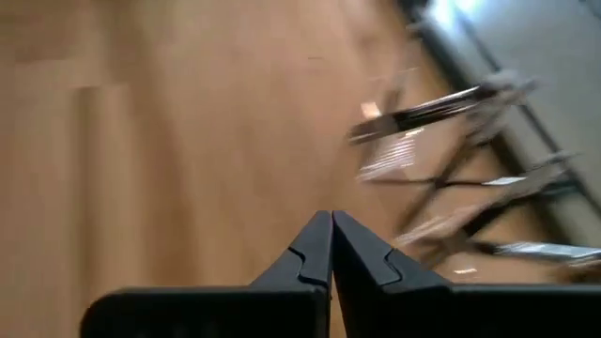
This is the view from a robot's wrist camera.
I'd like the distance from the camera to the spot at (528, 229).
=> 12.1 in.
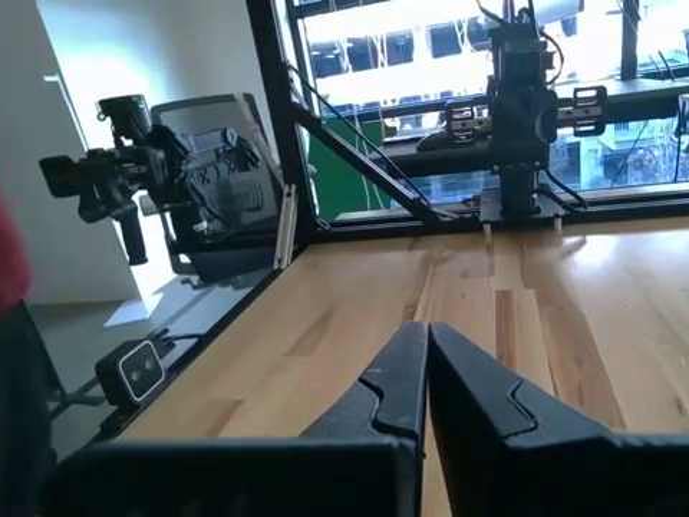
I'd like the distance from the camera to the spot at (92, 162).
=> 32.5 in.
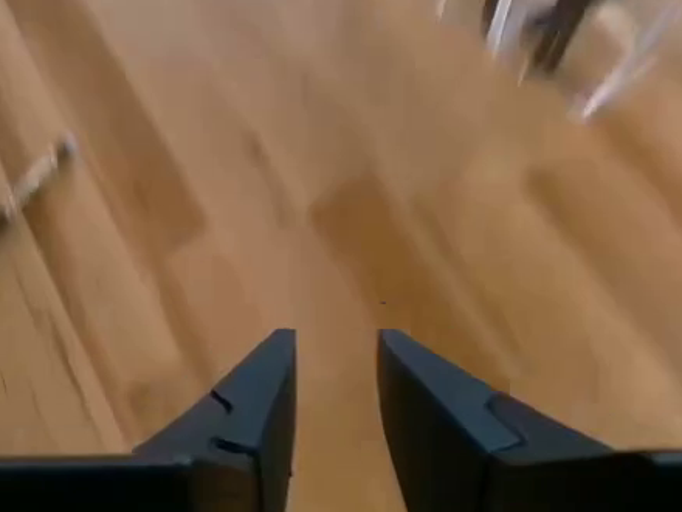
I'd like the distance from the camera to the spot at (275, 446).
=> 2.8 in.
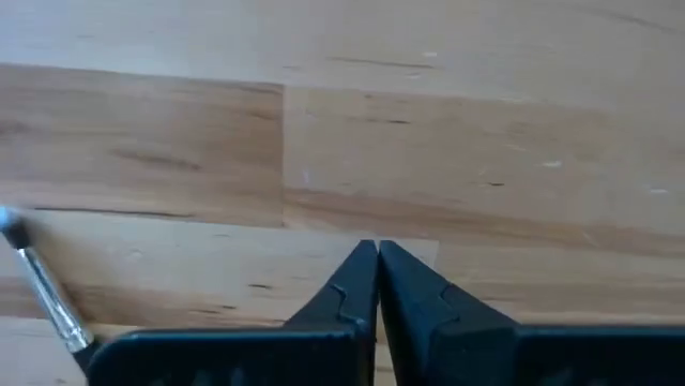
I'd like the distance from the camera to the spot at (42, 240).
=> 4.5 in.
